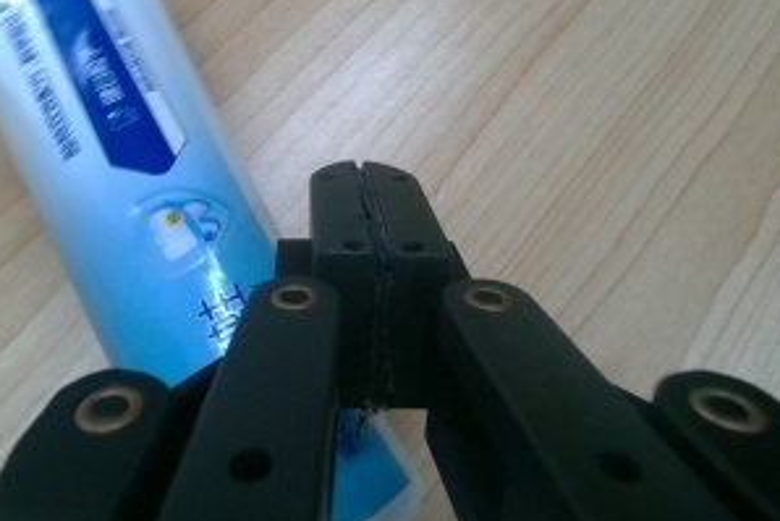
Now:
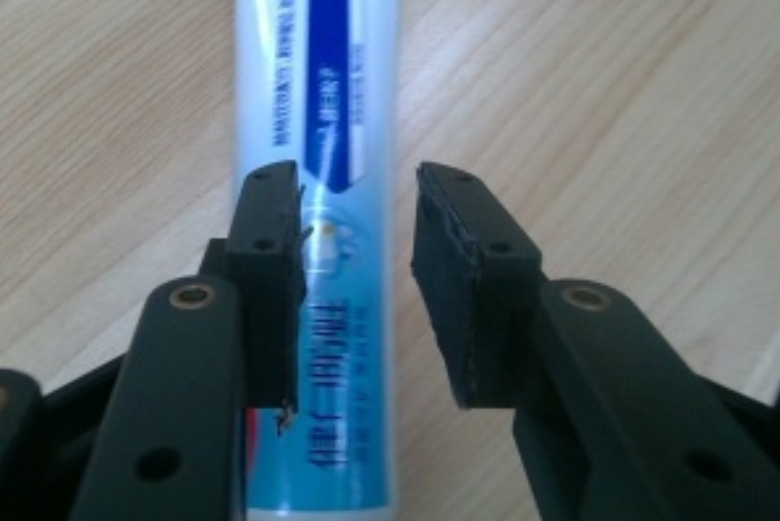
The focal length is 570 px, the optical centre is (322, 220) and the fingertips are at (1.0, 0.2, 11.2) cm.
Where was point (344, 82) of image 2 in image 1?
[112, 54]
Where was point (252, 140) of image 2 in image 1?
[37, 164]
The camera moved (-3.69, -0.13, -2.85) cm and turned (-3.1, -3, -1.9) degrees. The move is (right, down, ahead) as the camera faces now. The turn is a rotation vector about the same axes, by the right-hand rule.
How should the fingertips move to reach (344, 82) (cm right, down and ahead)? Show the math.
Same point in image 1: (112, 54)
Lens distortion: small
Corrected for the turn = (112, 54) rotated by (3.1, 3, 1.9) degrees = (148, 17)
Shift in x = 148 − 344 = -196 px
Pixels from centre = 148 − 322 = -174 px
Depth = (focal length × move right − pixels from centre × move ahead) / shift = (570 × (-3.69) − (-174) × (-2.85)) / (-196) = (-2103.3 − 495.9) / (-196) = -2599.2 / (-196) = 13.3 cm
Right of the camera = (x − centre x) × depth / focal length = (344 − 322) × 13.3 / 570 = 0.5 cm
Down from the camera = (y − centre y) × depth / focal length = (82 − 220) × 13.3 / 570 = -3.2 cm
Offset = (right, down, depth) − fingertips = (0.5, -3.2, 13.3) − (1.0, 0.2, 11.2) = (-0.5, -3.4, 2.1) cm
Would the fingertips close on that exact spot? no
